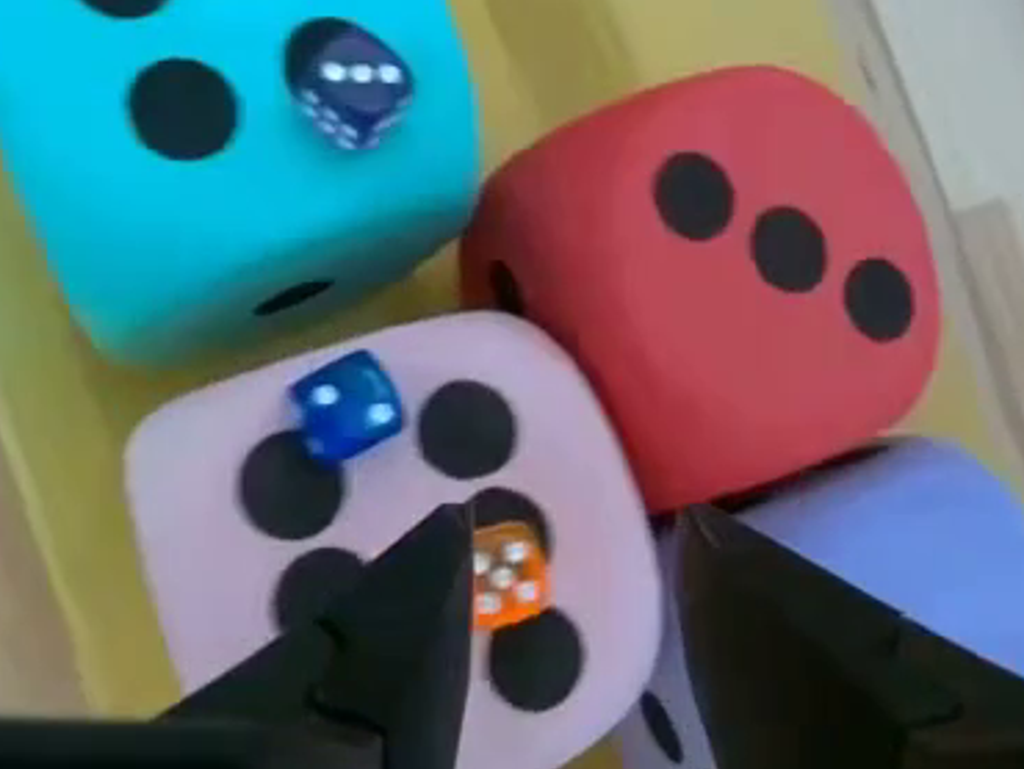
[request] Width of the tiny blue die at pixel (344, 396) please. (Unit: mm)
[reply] 15 millimeters
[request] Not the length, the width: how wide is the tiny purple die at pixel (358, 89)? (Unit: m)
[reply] 0.015 meters
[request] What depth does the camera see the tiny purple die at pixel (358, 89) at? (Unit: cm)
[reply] 13.8 centimeters
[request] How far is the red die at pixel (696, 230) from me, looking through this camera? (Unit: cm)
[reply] 16.7 centimeters
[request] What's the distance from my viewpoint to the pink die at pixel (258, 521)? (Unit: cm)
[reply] 13.9 centimeters
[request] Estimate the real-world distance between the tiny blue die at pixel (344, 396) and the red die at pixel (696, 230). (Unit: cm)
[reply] 7.4 centimeters
